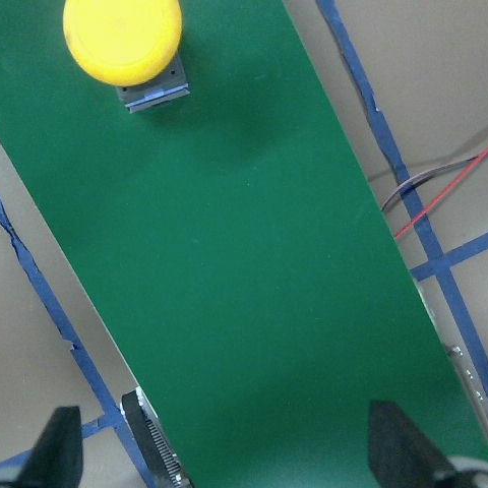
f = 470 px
(1) The yellow button, left of the hand or right of it?
Solution: Left
(2) Robot, how far up or down in your own frame do you need to shift to line up with the yellow button? A rough figure will do.
Solution: Up: 12 cm
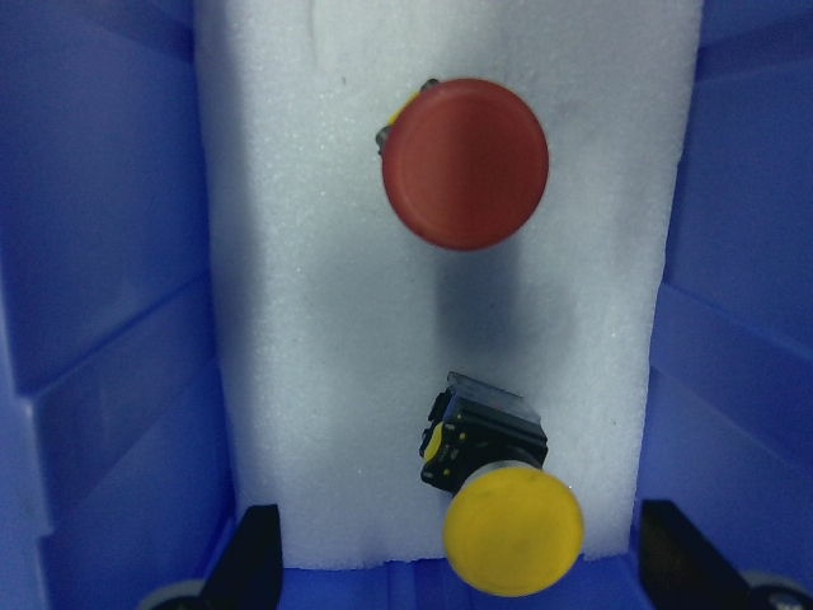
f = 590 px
(3) The yellow button at <512, 529>, left of the hand or right of it?
Solution: Right
(4) Robot, how far up or down in your own frame do you need to shift to line up with the red button at <466, 163>? A rough figure will do.
Solution: Up: 9 cm
